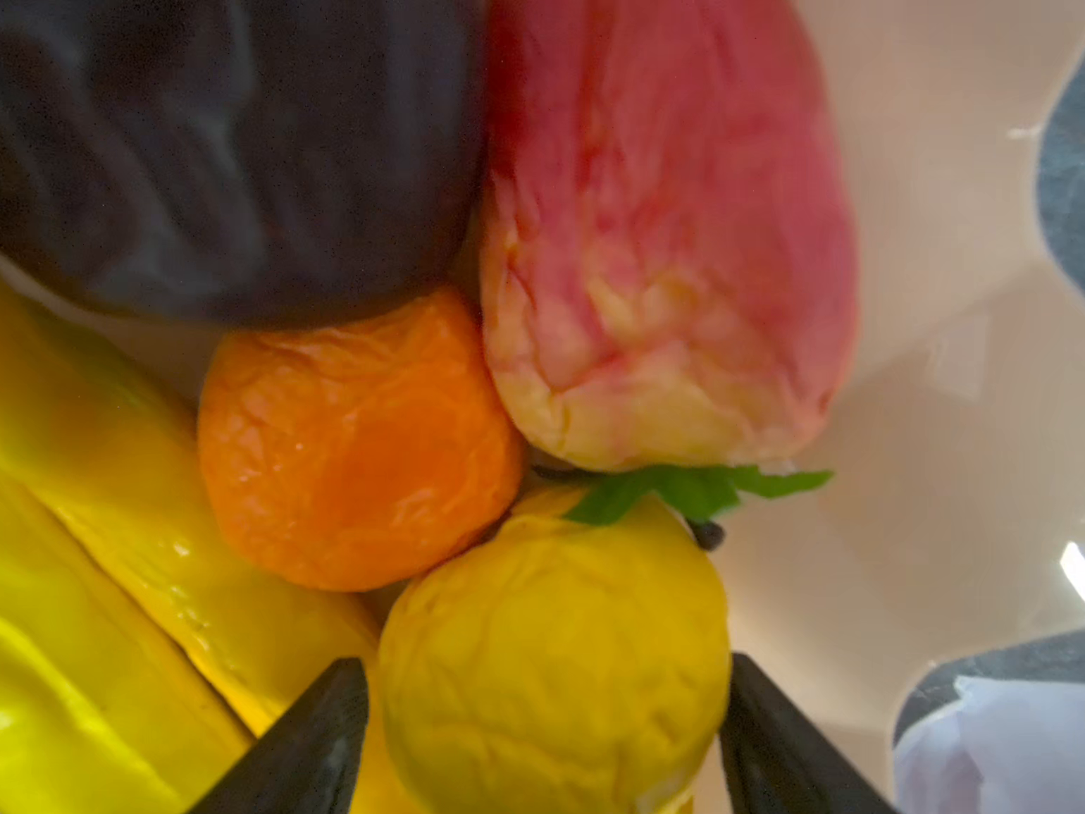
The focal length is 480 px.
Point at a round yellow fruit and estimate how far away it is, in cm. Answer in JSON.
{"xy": [549, 731], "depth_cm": 6.4}
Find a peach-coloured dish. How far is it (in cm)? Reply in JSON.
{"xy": [944, 439], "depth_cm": 8.5}
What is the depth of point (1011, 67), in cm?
6.1
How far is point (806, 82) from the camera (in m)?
0.054
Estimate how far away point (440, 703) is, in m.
0.069
